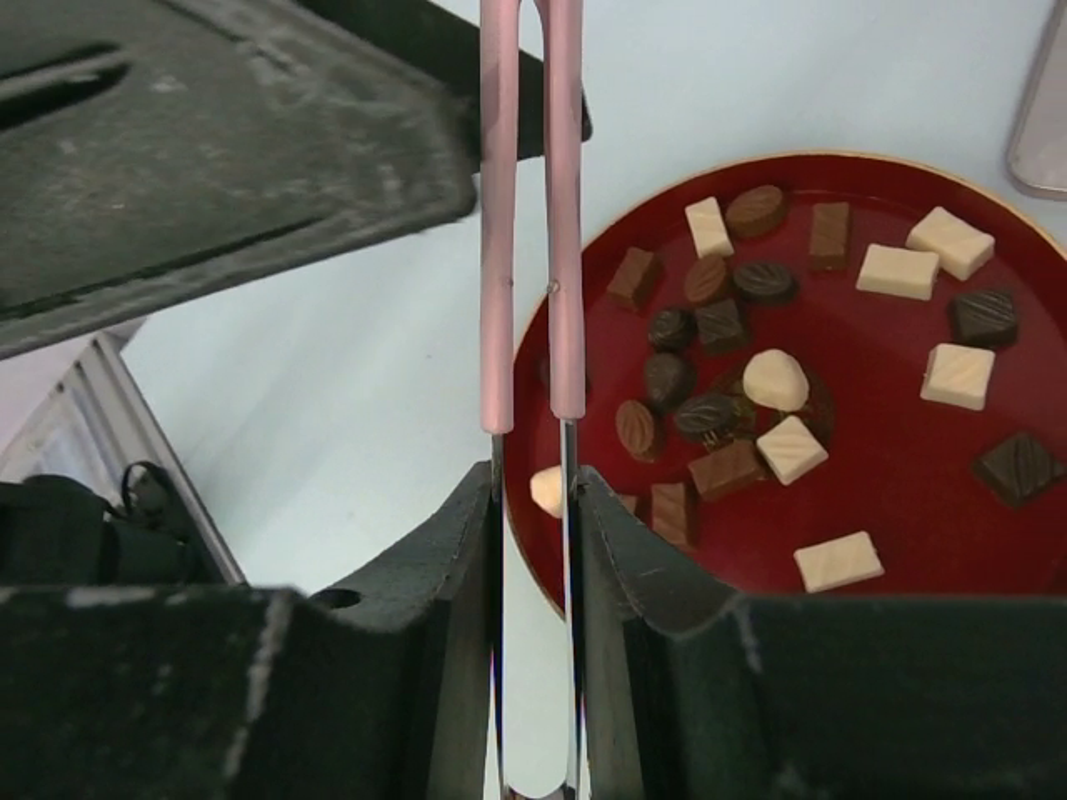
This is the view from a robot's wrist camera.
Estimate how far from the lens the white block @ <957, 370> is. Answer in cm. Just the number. 30.4
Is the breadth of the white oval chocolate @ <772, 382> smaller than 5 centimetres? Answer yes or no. yes
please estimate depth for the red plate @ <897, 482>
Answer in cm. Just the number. 31.4
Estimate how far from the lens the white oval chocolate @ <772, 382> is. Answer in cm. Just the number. 34.0
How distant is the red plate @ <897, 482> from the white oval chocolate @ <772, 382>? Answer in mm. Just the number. 76
